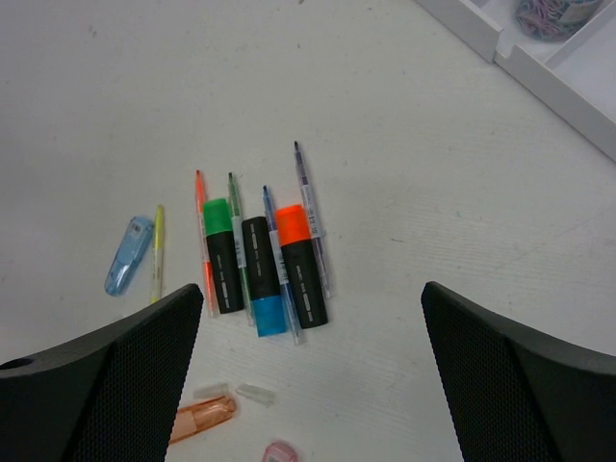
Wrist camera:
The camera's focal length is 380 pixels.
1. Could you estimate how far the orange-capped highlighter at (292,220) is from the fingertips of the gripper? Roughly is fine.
It measures 7 inches.
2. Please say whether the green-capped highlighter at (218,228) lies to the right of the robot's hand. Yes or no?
no
